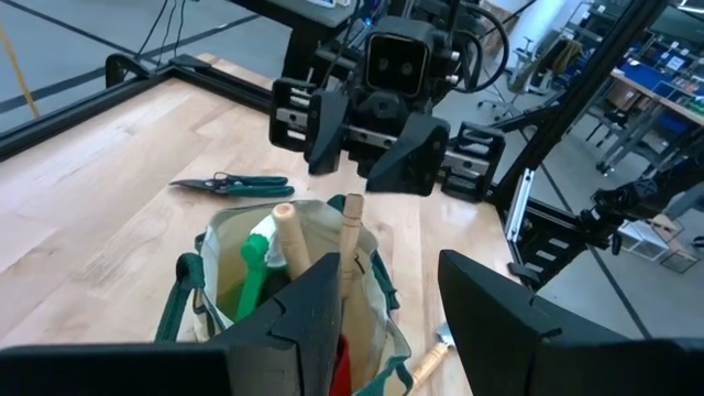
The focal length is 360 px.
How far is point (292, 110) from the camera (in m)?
0.292
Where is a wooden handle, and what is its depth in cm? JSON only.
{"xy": [353, 209], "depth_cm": 30.2}
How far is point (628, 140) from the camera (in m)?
4.207
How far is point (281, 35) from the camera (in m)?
3.825
